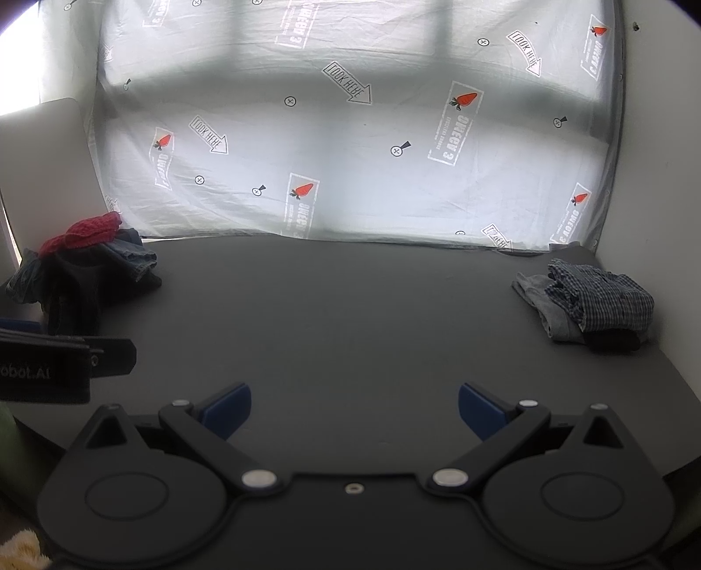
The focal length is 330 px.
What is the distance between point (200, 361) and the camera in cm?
50.9

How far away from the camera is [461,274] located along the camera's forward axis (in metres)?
0.81

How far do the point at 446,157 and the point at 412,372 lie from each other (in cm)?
56.7

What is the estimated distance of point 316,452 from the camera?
1.273 feet

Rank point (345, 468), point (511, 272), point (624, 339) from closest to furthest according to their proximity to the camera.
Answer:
point (345, 468), point (624, 339), point (511, 272)

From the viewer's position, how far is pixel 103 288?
0.56 m

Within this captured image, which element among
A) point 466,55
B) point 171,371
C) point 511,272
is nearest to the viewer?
point 171,371

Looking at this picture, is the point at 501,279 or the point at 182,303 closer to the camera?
the point at 182,303

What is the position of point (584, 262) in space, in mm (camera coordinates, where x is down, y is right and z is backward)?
(-131, 717, -846)

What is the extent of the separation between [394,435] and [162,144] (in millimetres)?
990

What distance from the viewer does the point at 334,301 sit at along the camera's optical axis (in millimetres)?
684

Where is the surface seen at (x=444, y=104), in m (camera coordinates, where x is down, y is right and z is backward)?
(-0.494, 0.213, -0.678)

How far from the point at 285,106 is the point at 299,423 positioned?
739 millimetres

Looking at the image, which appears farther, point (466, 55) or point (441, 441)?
point (466, 55)

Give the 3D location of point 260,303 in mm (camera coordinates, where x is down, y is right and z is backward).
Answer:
(0, -205, -665)

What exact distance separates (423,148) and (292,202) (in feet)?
1.26

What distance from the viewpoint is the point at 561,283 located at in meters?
0.65

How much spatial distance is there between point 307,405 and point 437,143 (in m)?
0.68

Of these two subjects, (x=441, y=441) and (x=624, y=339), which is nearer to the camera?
(x=441, y=441)

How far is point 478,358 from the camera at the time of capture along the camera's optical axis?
21.80 inches

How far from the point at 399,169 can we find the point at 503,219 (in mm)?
353

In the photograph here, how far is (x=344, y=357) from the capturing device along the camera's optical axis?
1.779ft

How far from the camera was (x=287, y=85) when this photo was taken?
684 mm
